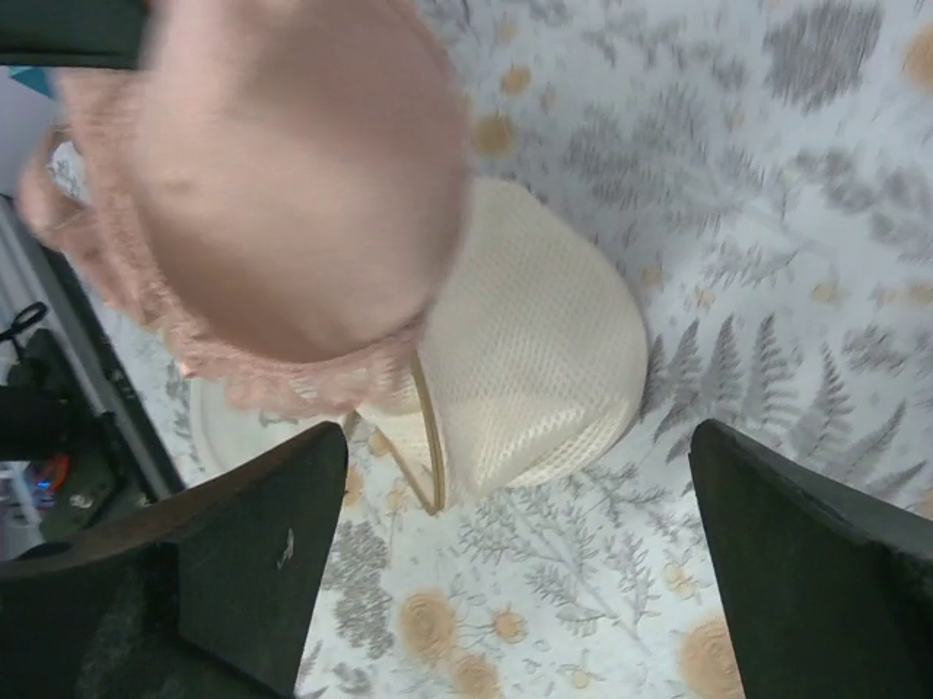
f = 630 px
[request] Does the pale pink lacy bra at pixel (263, 233) lie on the left-hand or right-hand side of the gripper?
A. left
B. right
[reply] A.
